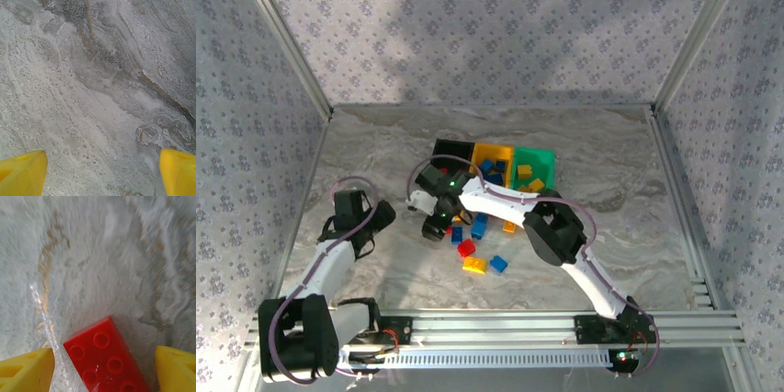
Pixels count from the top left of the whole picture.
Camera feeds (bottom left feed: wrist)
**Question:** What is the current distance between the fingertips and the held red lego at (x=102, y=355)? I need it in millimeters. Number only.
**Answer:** 5

